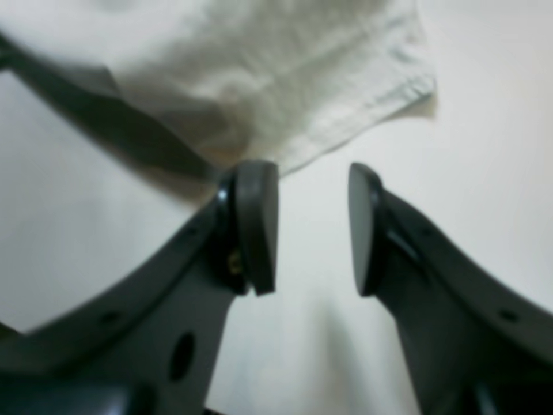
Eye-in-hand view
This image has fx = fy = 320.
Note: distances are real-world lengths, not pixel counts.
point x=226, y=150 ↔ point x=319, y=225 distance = 63 mm
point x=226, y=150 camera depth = 169 mm
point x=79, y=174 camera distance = 186 mm
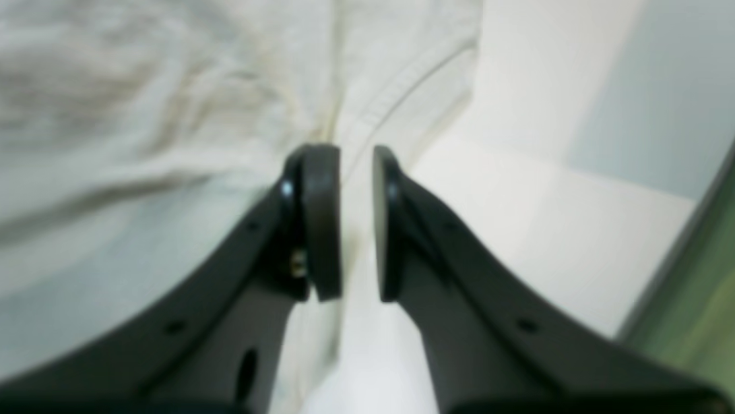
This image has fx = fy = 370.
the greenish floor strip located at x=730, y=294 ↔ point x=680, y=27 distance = 182 mm
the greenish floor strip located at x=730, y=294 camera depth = 259 mm
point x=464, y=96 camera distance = 172 mm
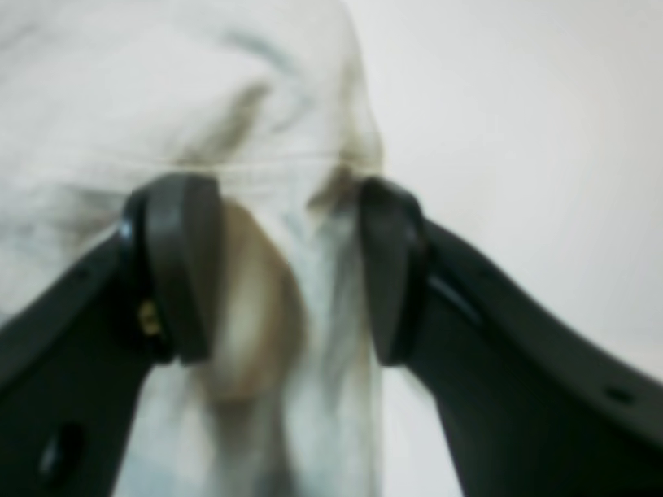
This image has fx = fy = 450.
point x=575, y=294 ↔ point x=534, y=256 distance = 15 mm
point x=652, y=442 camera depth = 48 mm
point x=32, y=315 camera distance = 67 mm
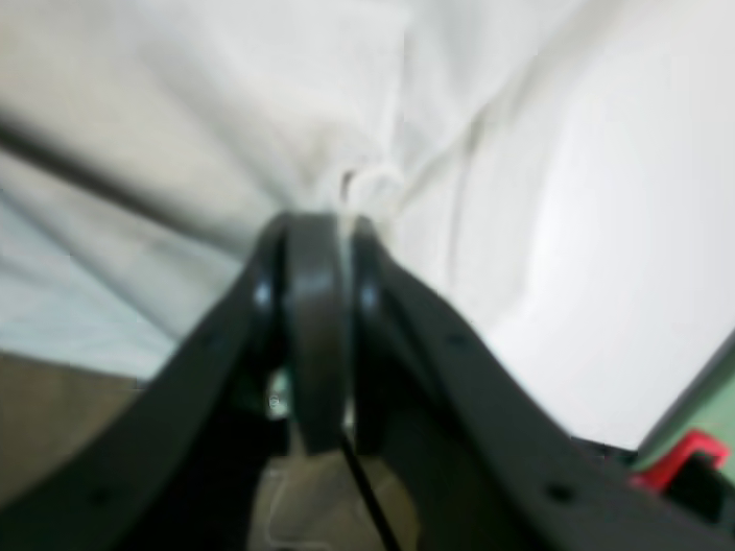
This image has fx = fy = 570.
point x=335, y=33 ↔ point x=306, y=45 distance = 9 mm
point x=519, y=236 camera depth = 179 mm
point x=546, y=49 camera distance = 158 mm
